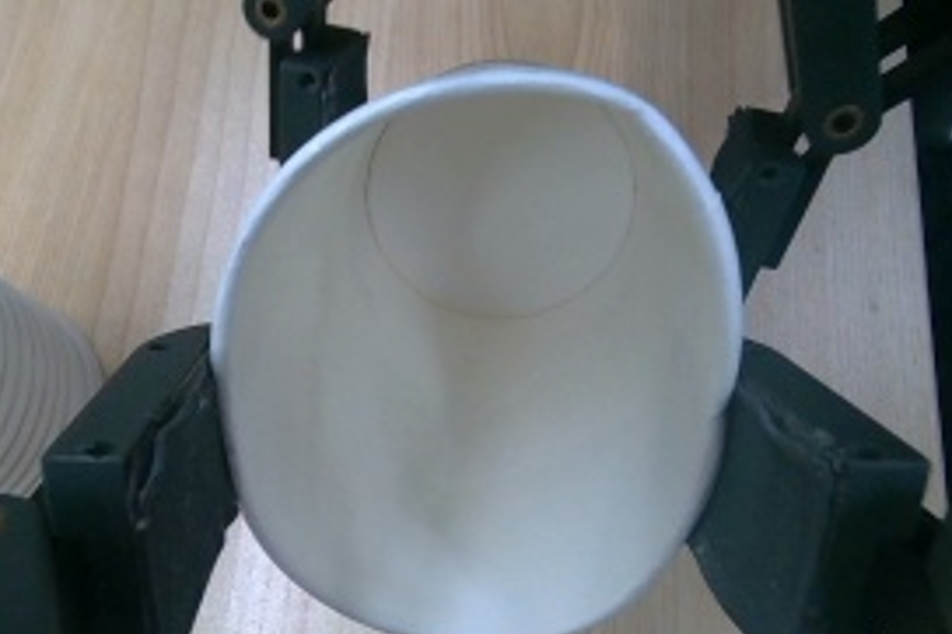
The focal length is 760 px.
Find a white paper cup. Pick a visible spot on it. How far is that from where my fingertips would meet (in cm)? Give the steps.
Where the fingertips would meet: pixel (470, 406), depth: about 11.2 cm
White paper cup: pixel (477, 334), depth: about 15.0 cm
Forward = object depth - fingertip depth = 15.0 - 11.2 = 3.8 cm
Right of the fingertips: about 0.5 cm
Down from the fingertips: about -1.3 cm
Total distance = sqrt(forward^2 + right^2 + down^2) = sqrt(3.8^2 + 0.5^2 + (-1.3)^2) = 4.0 cm
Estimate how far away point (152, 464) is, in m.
0.08
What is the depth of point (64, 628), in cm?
6.6
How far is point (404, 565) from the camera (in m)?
0.11
